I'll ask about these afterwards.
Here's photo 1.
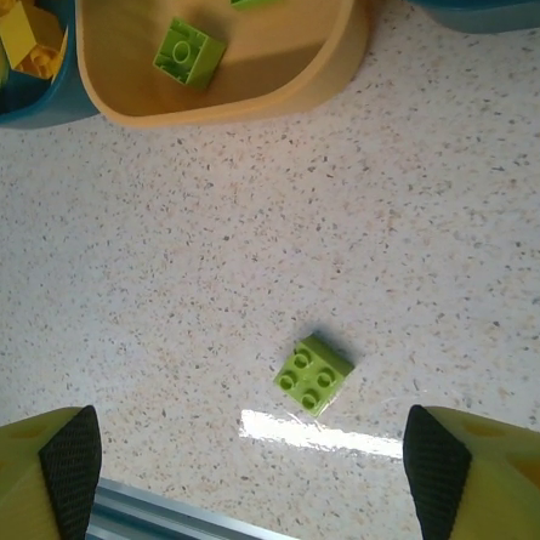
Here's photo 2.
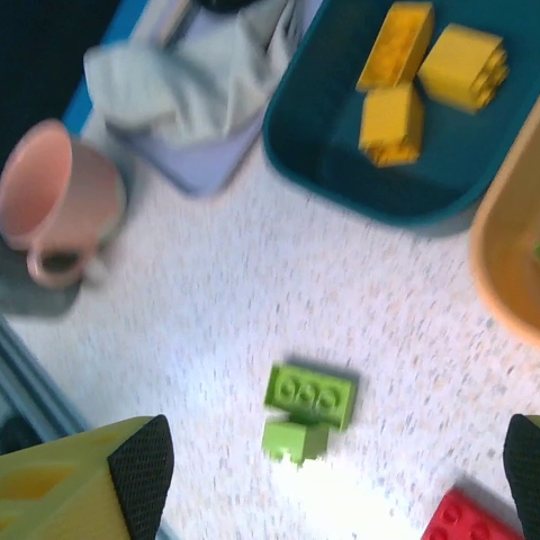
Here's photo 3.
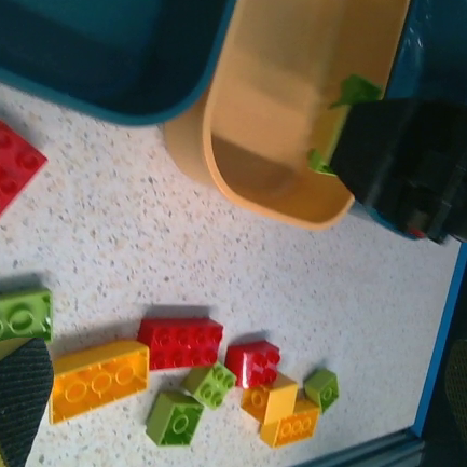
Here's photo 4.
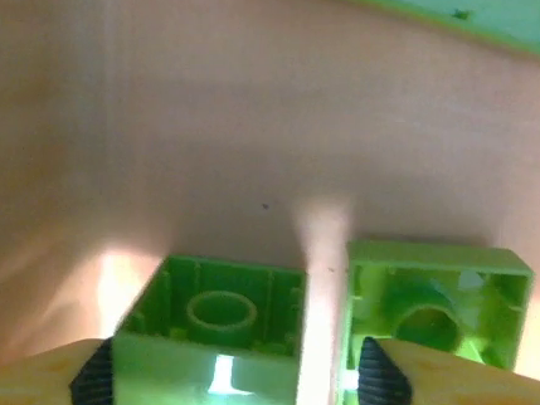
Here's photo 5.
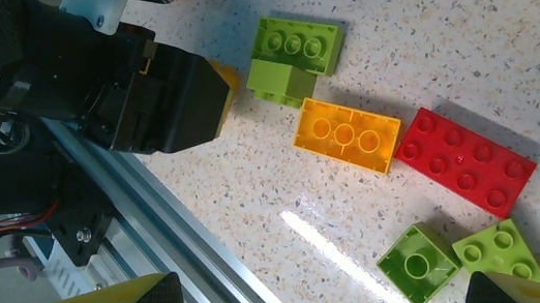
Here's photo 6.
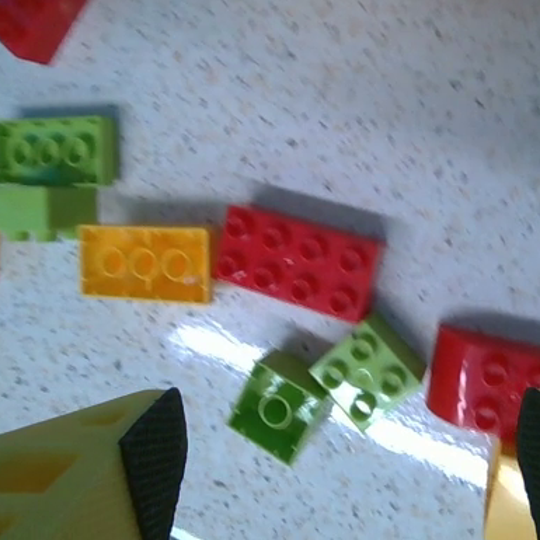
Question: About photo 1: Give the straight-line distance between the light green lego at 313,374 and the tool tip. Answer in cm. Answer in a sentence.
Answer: The distance separating the light green lego at 313,374 from the fingertips is 17.6 centimeters.

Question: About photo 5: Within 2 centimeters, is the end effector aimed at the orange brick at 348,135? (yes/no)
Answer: No

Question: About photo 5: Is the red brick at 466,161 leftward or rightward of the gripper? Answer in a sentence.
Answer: Relative to the end effector, the red brick at 466,161 falls on the right.

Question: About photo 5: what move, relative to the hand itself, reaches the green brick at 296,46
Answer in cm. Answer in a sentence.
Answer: In the tool frame, the green brick at 296,46 is offset from the fingertips by 1.7 centimeters to the left, 1.0 centimeters up and 20.6 centimeters forward.

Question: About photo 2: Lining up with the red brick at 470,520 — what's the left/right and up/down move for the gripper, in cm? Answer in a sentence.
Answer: In the plane at right angles to the fingers, the tool must move to align with the red brick at 470,520 by 7.2 centimeters to the right and 14.7 centimeters down.

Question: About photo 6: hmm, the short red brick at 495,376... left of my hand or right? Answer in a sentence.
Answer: To line up with the short red brick at 495,376, the gripper must shift right.

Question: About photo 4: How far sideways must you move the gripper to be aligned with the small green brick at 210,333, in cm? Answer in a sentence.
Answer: The sideways correction needed to align the end effector with the small green brick at 210,333 is 0.5 centimeters to the left.

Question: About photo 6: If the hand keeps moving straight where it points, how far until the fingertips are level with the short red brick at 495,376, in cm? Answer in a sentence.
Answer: Counting only the direction the gripper points, the short red brick at 495,376 is ahead of the jaw tips by 8.0 centimeters.

